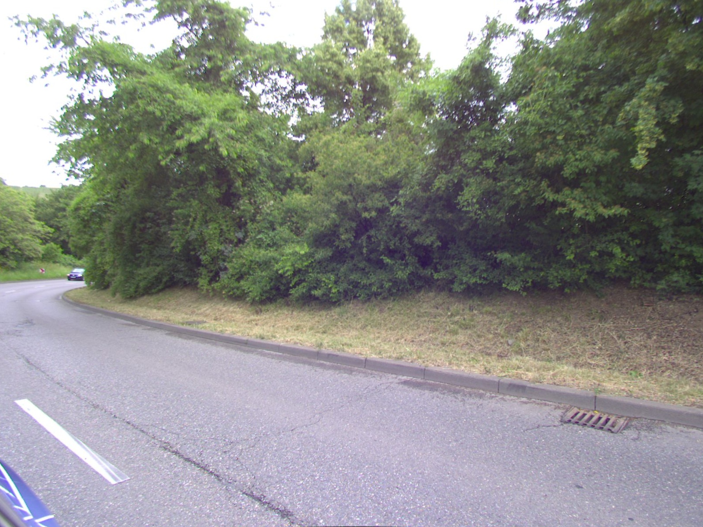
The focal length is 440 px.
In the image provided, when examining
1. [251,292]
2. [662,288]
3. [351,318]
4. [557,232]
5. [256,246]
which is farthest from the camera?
[256,246]

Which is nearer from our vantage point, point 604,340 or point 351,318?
point 604,340

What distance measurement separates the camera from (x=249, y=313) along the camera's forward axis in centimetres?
1165

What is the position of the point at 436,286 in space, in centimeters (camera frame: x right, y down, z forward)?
(173, 46, 895)

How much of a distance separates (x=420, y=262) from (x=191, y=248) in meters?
7.94

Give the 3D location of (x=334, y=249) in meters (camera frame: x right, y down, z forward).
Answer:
(-0.42, -0.32, 10.60)

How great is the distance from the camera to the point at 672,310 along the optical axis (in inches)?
237

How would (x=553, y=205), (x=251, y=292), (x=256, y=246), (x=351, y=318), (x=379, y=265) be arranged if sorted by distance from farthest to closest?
(x=256, y=246) > (x=251, y=292) > (x=379, y=265) > (x=351, y=318) > (x=553, y=205)

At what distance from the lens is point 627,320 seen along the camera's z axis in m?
6.21

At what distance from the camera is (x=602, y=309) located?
654 cm

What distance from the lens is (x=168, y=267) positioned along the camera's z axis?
1742 centimetres

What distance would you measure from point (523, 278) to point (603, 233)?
1.53 m

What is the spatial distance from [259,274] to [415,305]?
5455 mm

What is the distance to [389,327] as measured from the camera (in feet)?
27.4

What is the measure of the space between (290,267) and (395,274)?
9.41 ft

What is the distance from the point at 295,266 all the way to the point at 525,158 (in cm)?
612

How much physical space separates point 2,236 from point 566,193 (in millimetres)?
58892

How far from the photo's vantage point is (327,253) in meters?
10.3

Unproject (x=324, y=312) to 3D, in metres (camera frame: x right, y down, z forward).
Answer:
(-0.60, 1.08, 9.96)

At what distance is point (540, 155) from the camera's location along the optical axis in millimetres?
6815

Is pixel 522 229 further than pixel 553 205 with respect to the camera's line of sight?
Yes

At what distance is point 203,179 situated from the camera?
1418 cm
